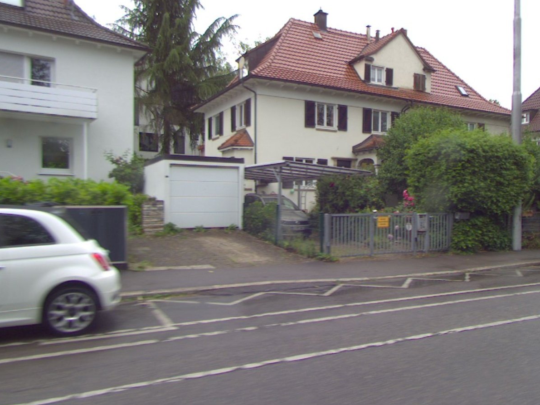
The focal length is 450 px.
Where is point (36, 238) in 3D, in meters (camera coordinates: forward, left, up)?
(5.35, 2.68, -0.40)

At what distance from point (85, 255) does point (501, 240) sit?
1328 cm

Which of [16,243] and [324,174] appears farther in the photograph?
[324,174]

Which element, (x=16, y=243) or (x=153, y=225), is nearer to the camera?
(x=16, y=243)

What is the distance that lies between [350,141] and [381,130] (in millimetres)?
3133

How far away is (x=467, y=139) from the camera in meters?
13.0

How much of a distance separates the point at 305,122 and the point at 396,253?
11317 mm

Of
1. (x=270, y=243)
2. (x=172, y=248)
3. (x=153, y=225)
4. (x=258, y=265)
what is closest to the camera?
(x=258, y=265)

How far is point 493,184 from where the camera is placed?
13587mm

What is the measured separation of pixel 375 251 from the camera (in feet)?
41.4

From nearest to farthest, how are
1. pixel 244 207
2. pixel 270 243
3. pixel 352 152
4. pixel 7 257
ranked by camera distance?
pixel 7 257 < pixel 270 243 < pixel 244 207 < pixel 352 152

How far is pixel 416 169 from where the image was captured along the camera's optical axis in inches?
555

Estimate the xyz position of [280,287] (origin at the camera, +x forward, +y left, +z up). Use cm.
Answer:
(824, -21, -151)

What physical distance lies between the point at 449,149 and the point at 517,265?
3.71 m

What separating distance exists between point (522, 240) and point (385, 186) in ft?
21.8

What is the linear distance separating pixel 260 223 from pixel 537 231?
10119 mm

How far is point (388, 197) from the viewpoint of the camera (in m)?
23.0

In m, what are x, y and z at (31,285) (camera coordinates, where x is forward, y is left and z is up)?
(5.22, 2.69, -0.90)

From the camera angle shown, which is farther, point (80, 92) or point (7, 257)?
point (80, 92)

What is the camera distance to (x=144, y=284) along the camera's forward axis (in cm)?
783

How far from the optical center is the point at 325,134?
23154mm

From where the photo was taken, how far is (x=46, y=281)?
208 inches

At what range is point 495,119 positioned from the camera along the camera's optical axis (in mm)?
29021
